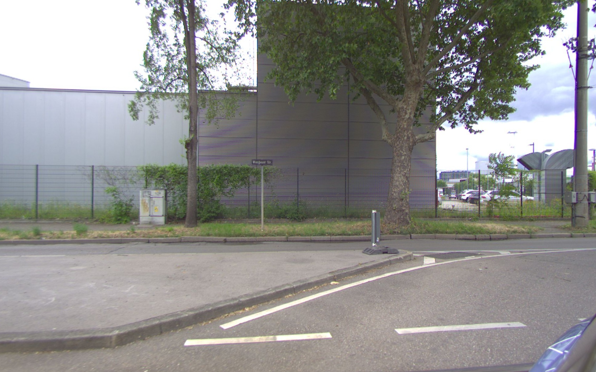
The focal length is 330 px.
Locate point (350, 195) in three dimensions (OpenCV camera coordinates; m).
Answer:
(3.22, 0.54, 19.87)

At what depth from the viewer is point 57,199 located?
1858cm

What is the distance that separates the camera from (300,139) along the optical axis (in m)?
19.6

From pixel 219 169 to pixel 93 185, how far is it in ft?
27.7

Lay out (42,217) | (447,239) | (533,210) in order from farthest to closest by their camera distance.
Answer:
(533,210)
(42,217)
(447,239)

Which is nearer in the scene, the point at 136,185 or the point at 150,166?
the point at 150,166

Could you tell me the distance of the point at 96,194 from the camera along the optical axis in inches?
743

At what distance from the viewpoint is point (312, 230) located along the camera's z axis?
12.4 metres

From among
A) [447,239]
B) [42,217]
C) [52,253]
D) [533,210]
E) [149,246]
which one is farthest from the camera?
[533,210]

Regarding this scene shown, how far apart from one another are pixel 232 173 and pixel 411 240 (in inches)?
351

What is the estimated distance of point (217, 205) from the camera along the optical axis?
1593 cm

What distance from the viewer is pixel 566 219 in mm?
17763

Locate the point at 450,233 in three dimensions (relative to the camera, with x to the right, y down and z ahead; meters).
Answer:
(6.02, 1.80, 12.90)

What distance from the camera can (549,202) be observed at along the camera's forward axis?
70.3 ft

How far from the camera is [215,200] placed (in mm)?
16023

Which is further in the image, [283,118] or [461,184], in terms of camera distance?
[283,118]

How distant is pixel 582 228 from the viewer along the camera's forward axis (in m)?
13.5

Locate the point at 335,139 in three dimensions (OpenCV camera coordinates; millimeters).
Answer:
(2282, -2735, 19806)

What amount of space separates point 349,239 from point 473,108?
9336mm

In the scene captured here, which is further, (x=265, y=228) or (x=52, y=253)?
(x=265, y=228)

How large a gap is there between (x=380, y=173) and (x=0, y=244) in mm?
17828

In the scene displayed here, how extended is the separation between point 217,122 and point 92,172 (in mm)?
6877

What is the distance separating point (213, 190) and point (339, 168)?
776 cm
